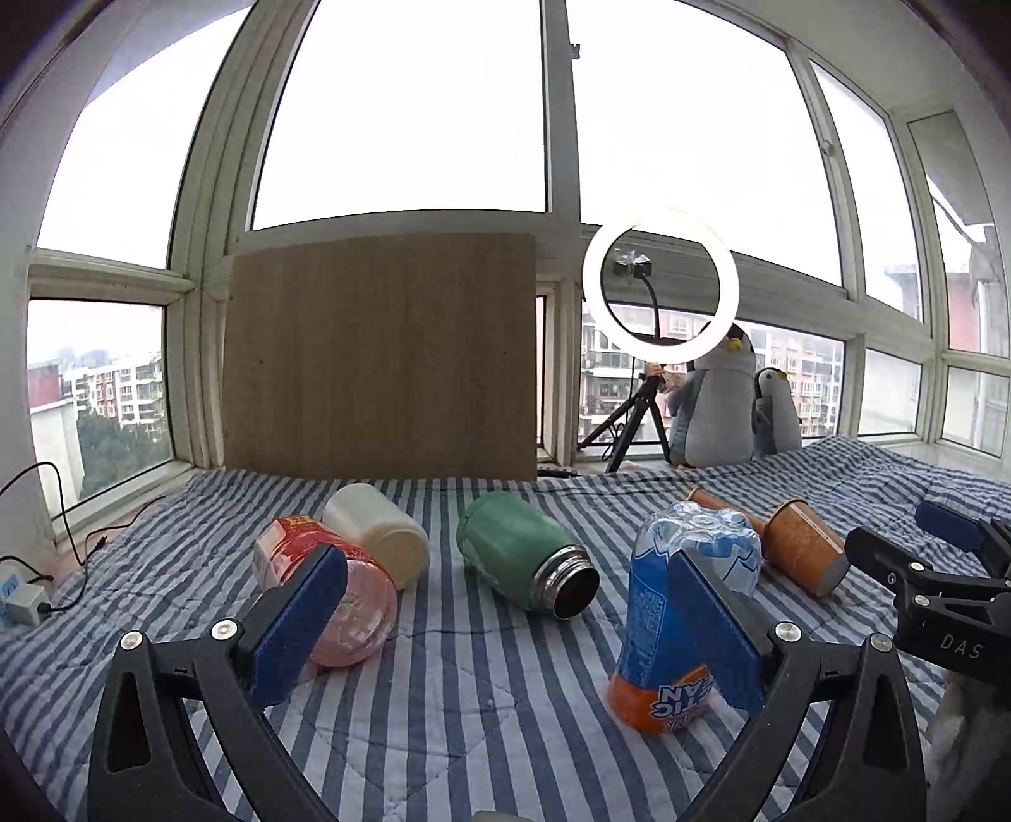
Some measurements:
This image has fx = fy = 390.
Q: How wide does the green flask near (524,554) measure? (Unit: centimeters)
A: 7.0 centimeters.
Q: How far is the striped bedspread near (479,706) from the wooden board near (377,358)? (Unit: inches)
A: 19.9 inches.
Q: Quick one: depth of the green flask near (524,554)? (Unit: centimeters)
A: 27.2 centimeters.
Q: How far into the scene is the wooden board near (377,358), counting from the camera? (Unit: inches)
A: 22.5 inches.
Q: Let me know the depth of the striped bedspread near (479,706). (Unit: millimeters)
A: 187 millimeters.
